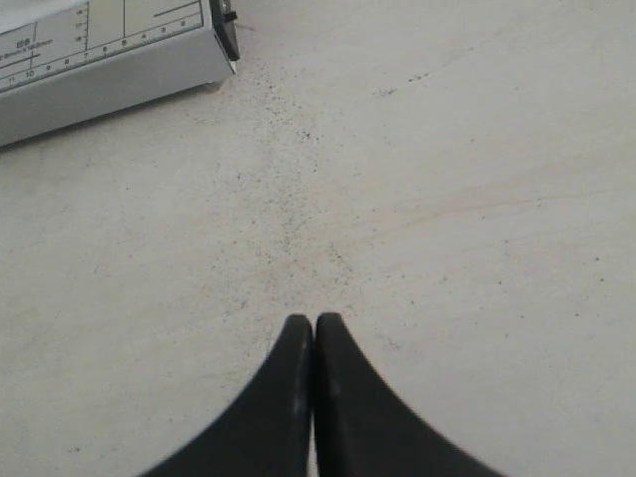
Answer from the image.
does the cutter board near (109, 59) sit further than 500 millimetres away from the lens
Return a boolean.

false

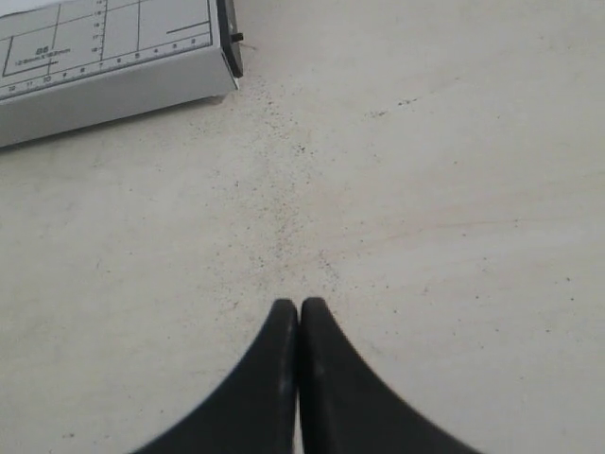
does the spot at pixel (468, 37) sit further than 200 millimetres away from the lens
Return a boolean.

true

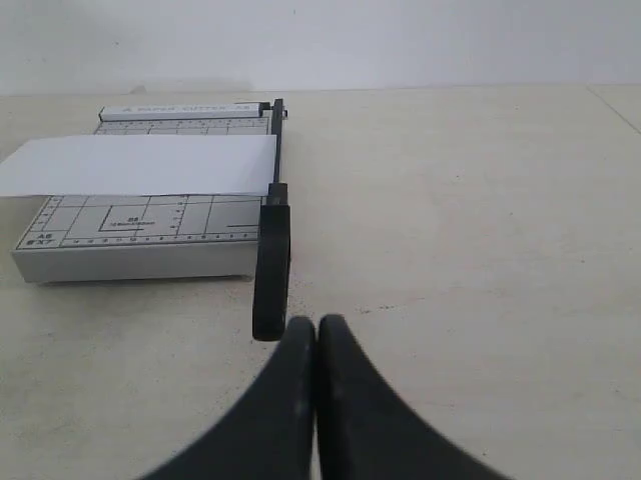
does the board near (120, 241) sit further than 780 millimetres away from the lens
Return a boolean.

false

